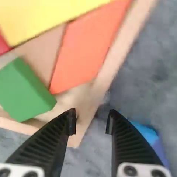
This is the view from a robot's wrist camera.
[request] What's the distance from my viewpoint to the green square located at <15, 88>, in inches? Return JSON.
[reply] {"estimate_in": 4.2}
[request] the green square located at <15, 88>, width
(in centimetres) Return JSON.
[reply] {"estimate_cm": 3.2}
